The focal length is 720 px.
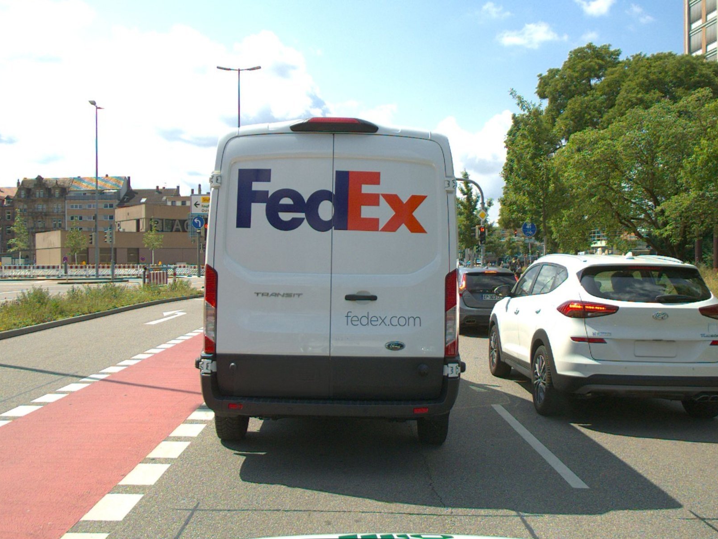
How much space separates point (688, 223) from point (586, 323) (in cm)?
3136

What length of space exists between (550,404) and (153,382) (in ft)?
16.2

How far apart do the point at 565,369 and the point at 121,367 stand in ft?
20.8

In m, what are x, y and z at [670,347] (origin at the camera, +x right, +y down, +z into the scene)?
(2.95, 0.70, 6.86)

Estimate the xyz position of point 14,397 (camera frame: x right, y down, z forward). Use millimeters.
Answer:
(-3826, 1348, 8041)

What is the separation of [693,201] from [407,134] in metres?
26.3

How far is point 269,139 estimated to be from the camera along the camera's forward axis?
5.39 metres

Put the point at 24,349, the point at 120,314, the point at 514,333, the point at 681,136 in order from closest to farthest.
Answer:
the point at 514,333, the point at 24,349, the point at 120,314, the point at 681,136

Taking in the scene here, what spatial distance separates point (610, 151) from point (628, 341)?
2971cm

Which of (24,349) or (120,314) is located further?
(120,314)

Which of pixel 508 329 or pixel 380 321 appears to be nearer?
pixel 380 321

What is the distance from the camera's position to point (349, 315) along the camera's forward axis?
5.28 m

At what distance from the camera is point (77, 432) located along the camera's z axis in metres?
6.42

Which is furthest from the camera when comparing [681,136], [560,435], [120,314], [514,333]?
[681,136]

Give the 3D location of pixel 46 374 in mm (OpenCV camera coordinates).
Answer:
(-4164, 1332, 9656)

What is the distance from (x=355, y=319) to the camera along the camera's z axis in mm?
5293

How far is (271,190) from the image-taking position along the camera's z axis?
5.37m

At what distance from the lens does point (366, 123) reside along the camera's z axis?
17.7 feet

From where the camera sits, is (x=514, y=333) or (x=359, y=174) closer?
(x=359, y=174)

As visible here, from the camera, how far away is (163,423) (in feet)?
22.6

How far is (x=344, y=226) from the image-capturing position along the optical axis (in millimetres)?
5318

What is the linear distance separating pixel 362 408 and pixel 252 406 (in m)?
0.78

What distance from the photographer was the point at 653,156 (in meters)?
32.7
